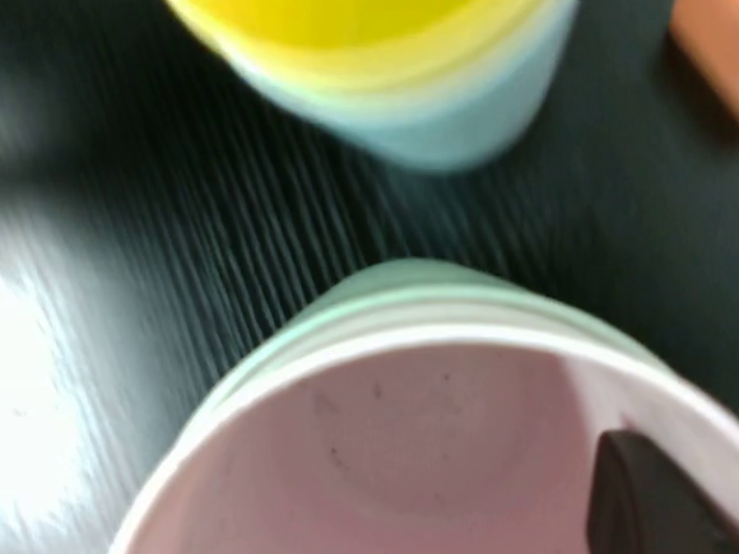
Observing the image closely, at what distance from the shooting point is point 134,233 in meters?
0.236

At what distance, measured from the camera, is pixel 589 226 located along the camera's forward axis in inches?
8.35

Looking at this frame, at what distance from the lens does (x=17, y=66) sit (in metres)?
0.248

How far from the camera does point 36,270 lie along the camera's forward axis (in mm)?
242

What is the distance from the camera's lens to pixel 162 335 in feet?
0.763

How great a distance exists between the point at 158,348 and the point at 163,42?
0.094 m

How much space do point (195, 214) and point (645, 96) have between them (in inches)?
5.20

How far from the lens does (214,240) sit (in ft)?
0.757

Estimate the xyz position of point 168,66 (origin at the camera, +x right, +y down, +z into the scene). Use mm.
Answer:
(-62, -65, 237)

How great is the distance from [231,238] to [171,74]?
55mm

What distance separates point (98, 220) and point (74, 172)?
0.058 ft

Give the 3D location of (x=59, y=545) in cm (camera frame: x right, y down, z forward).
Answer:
(-9.6, 8.3, 23.8)

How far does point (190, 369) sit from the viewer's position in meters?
0.230

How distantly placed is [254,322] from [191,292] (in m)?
0.022

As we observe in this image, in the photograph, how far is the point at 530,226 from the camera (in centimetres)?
21.5

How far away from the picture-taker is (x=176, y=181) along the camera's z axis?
0.768 feet

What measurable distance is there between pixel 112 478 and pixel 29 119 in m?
0.117

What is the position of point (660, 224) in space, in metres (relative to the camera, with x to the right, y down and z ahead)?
(0.078, -0.014, 0.208)
